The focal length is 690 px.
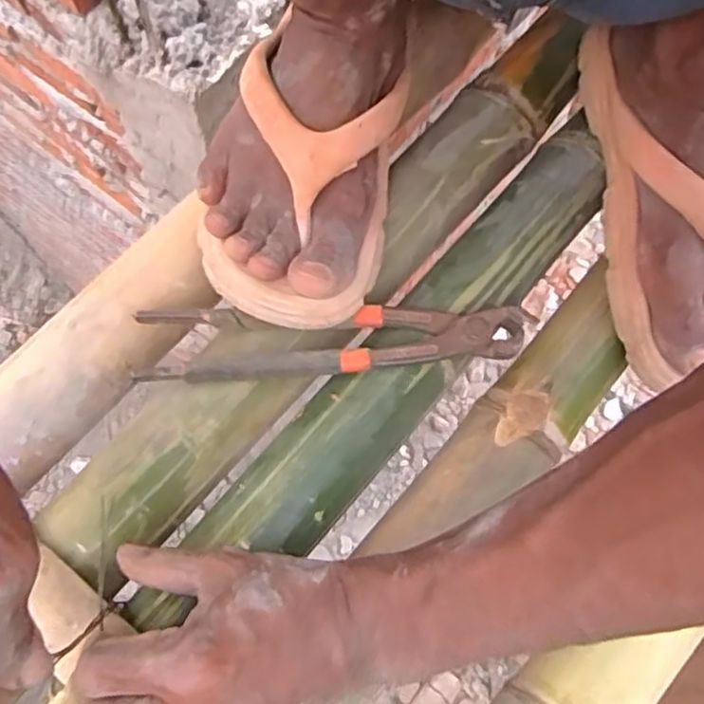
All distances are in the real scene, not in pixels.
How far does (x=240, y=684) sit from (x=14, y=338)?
8.630ft

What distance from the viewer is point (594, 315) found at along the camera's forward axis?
0.422 meters

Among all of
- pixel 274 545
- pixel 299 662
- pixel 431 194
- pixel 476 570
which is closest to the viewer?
pixel 476 570

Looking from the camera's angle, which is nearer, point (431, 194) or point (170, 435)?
point (170, 435)

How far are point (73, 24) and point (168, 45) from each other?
3.70 inches

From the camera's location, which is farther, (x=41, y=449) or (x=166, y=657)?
(x=41, y=449)

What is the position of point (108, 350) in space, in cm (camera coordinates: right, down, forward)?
(-14.4, -0.1, 40.7)

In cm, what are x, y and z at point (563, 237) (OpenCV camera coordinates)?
(13.5, -7.3, 43.9)

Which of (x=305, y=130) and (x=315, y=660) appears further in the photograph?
(x=305, y=130)

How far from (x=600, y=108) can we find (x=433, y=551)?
310 millimetres

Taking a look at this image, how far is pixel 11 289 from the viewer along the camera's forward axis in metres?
2.608

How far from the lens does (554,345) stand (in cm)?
41.9

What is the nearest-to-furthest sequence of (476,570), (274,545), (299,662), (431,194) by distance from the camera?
(476,570), (299,662), (274,545), (431,194)

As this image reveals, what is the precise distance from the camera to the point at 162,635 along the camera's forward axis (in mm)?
288

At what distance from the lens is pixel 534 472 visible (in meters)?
0.399

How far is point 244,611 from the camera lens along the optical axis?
0.296 metres

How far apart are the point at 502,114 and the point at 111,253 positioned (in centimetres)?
114.8

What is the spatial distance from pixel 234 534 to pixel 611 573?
0.206 meters

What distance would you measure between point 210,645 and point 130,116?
575 mm

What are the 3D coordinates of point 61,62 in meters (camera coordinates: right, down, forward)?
(-0.307, -0.306, 0.725)

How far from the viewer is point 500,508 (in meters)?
0.273

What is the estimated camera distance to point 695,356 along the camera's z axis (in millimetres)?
391

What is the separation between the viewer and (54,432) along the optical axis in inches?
15.55
